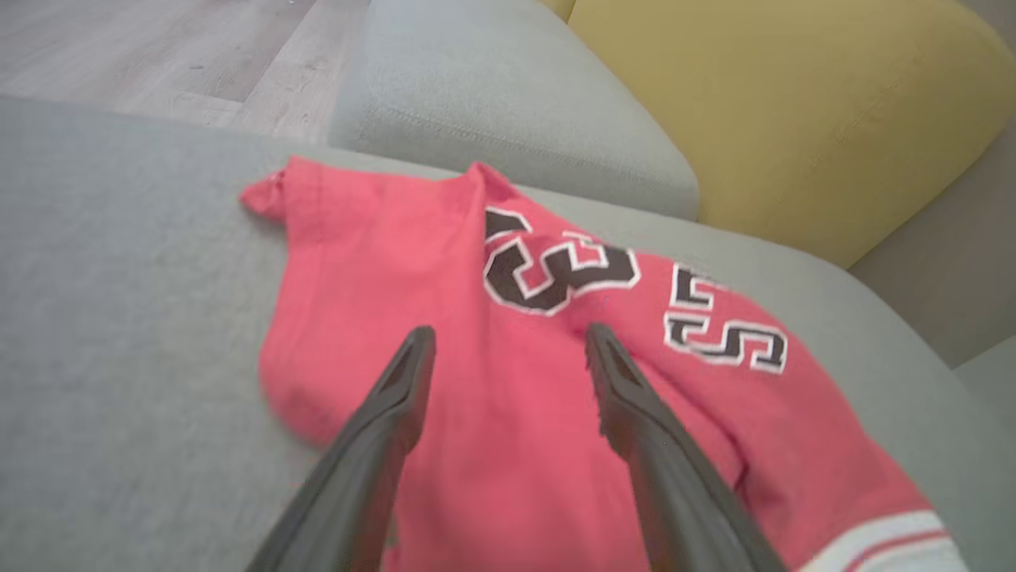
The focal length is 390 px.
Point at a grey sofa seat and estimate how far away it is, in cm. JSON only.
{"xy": [478, 84], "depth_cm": 53.4}
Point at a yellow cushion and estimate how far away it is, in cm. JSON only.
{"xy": [830, 104], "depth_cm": 51.3}
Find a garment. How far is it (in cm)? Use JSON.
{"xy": [446, 255], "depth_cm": 18.8}
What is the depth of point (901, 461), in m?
0.250
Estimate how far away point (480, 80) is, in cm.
54.6
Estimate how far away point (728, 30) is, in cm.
67.5
